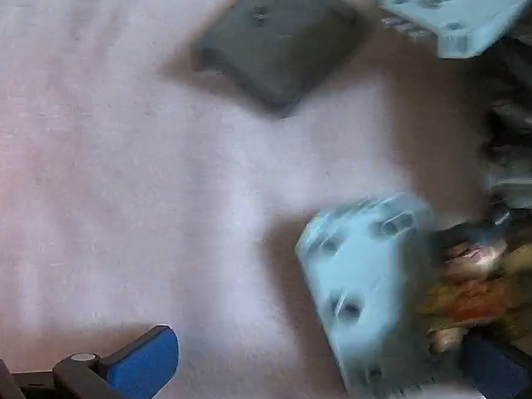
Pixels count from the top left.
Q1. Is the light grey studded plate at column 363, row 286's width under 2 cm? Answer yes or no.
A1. no

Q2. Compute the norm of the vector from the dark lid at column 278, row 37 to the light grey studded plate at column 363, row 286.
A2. around 10.7 cm

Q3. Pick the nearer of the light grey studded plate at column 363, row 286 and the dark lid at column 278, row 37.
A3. the light grey studded plate

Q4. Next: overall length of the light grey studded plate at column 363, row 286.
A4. around 6.8 cm

